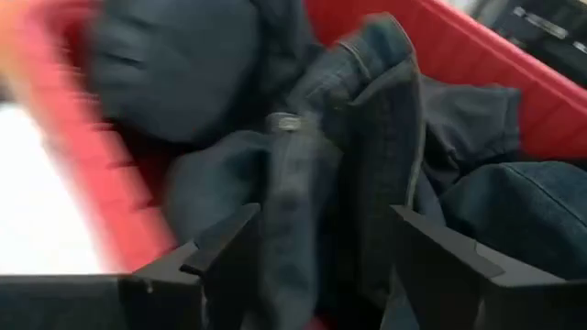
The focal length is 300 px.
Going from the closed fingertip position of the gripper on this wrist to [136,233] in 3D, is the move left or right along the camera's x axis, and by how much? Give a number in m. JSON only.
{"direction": "left", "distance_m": 0.087}

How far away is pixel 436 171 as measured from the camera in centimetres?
33.2

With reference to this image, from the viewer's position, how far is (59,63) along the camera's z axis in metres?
0.195

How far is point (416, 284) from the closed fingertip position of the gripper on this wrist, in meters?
0.038

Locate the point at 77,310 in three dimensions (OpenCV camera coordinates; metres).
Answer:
(-0.026, 0.017, 0.035)

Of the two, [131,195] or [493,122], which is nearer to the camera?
[131,195]

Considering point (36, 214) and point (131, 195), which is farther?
point (36, 214)

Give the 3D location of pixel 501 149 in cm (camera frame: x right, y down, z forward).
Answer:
(23.9, -1.9, 34.0)

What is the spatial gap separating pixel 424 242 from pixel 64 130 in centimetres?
19.3

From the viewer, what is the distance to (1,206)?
1.203 feet

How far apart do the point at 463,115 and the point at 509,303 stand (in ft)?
1.081

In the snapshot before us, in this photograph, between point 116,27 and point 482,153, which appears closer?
point 116,27

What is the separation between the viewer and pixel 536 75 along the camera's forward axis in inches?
12.99

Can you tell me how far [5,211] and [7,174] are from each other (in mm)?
60

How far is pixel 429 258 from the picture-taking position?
0.077 m

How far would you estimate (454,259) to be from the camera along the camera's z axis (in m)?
0.067

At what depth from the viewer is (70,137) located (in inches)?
6.56

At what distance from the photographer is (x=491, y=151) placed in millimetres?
341

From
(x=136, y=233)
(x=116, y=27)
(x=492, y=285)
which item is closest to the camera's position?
(x=492, y=285)

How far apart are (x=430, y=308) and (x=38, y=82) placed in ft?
0.774

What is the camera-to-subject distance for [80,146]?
0.541ft

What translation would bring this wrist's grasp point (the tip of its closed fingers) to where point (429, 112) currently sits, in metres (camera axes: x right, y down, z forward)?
(0.145, -0.081, 0.231)

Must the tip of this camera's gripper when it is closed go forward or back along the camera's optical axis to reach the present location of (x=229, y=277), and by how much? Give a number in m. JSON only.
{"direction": "back", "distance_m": 0.036}

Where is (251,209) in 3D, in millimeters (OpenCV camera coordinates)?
(-14, 14, 98)

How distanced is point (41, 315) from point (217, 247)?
3.7cm

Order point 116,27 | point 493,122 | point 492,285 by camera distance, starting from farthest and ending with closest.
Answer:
point 493,122 > point 116,27 > point 492,285

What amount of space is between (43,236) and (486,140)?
0.530m
